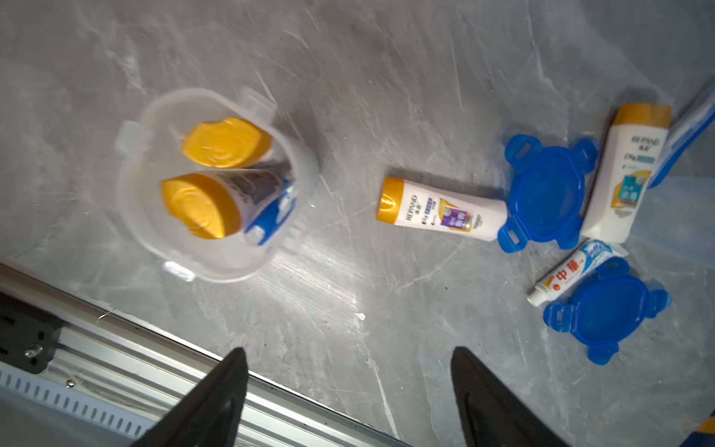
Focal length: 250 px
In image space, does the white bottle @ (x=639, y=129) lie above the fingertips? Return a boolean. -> true
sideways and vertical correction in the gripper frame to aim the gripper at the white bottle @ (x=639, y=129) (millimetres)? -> right 259 millimetres, then up 53 millimetres
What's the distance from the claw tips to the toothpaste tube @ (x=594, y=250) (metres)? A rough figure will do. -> 0.31 metres
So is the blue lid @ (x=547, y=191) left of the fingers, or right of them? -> right
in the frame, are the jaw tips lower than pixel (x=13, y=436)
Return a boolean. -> false
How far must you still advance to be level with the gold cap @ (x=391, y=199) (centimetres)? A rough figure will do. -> 15 centimetres
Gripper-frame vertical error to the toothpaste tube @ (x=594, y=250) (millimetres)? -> down 59 millimetres
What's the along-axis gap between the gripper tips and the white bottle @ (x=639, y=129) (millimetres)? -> 174 millimetres
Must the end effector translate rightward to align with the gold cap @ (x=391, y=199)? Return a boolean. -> true
